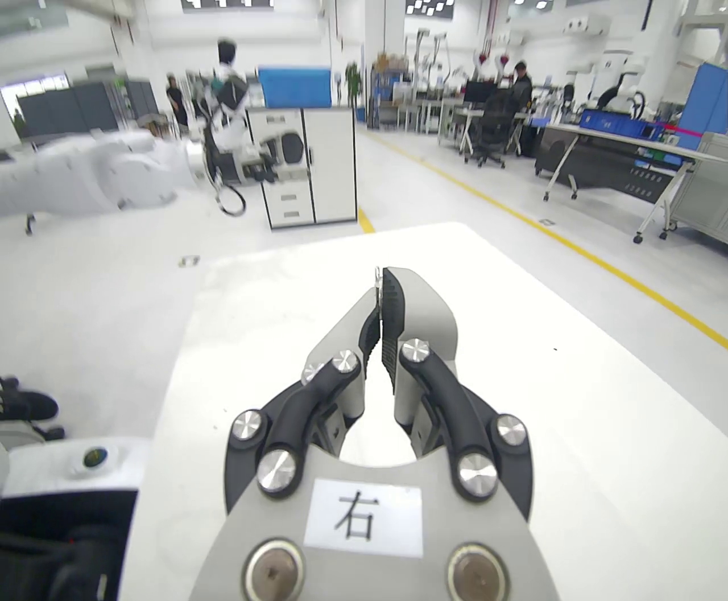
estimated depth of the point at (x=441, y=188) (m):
3.4
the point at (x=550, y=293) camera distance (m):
0.4
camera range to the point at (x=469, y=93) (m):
4.3
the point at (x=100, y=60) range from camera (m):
4.1
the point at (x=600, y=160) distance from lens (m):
2.5
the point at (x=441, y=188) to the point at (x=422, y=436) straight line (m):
3.6
